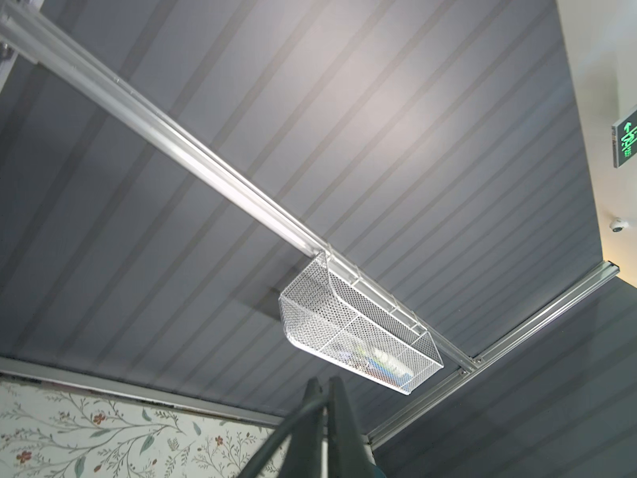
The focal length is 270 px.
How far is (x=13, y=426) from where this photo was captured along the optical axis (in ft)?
1.319

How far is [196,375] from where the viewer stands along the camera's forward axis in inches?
23.81

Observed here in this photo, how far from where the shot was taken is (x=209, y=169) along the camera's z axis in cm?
35.9

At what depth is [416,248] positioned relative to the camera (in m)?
0.554

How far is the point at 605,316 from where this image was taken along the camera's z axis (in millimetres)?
735

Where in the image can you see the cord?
(280, 434)

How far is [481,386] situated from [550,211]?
1.878 ft

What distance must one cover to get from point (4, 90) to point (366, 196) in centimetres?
45.7

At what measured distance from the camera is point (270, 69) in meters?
0.336

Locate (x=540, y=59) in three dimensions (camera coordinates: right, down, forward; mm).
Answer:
(342, -257, 405)

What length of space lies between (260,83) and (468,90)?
310 millimetres

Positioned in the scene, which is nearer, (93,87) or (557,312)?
(93,87)

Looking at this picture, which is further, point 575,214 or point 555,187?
point 575,214

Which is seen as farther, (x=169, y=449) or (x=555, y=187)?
(x=555, y=187)

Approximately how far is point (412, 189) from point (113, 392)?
665 millimetres

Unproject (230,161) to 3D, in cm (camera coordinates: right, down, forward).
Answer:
(-12.4, -10.3, 38.2)

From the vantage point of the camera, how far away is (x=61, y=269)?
40.7cm

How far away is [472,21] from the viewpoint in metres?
0.357
